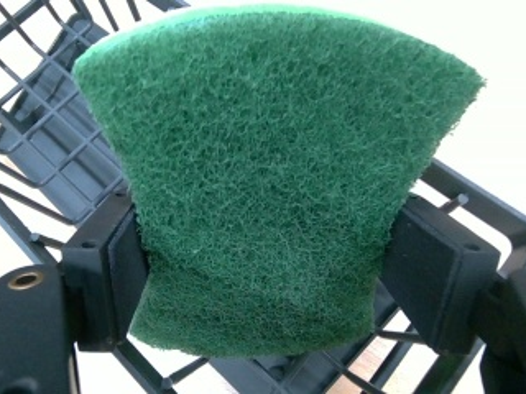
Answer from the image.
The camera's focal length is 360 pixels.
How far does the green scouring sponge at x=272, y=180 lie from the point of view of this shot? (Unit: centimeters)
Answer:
It's 7.5 cm away.
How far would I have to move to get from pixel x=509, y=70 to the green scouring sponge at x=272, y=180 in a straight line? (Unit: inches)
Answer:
Approximately 8.8 in.
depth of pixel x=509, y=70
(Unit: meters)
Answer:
Estimated at 0.229 m.
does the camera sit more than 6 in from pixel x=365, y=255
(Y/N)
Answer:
N
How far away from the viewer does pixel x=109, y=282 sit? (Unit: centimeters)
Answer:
It's 6.8 cm away.
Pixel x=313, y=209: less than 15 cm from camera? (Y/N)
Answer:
Y
